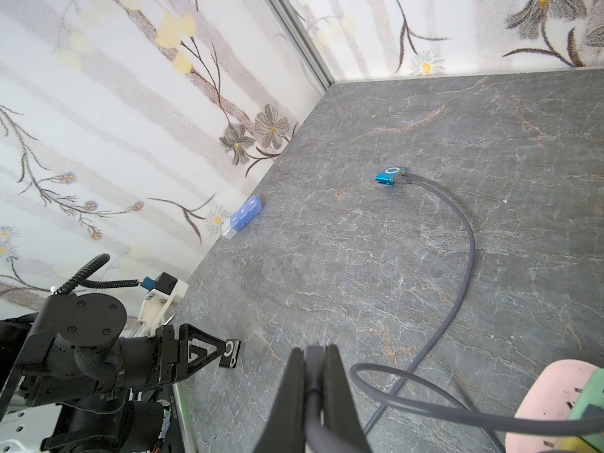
Would the point at 336,108 be more than 1.2 m from the camera in this shot? Return a boolean.
Answer:
false
Say which is nearer to the lens: the point at 180,246 or the point at 329,261.
Answer:
The point at 329,261 is nearer.
Pick the farther one: the point at 287,139 or the point at 88,84.
Answer:
It's the point at 287,139.
